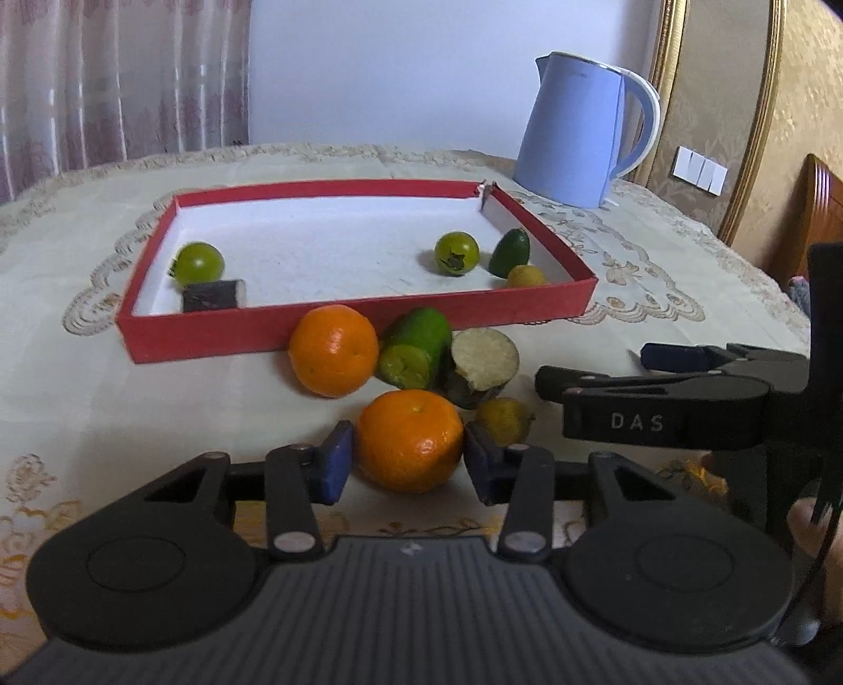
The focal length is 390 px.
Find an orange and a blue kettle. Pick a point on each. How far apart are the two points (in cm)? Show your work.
Orange: pixel (408, 436), depth ~ 13.4 cm
Blue kettle: pixel (566, 163), depth ~ 49.1 cm
Gap in the image plane ~ 35.7 cm
Depth gap = 49.1 - 13.4 = 35.7 cm
Straight-line distance = sqrt(gap in the image plane**2 + depth gap**2) = sqrt(35.7**2 + 35.7**2) = 50.5 cm
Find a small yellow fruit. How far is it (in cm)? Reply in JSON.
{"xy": [525, 274], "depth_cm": 26.6}
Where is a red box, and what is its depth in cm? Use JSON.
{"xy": [153, 336], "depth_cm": 17.4}
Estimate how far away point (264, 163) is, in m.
0.480
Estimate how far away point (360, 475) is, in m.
0.157
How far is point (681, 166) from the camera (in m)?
0.796
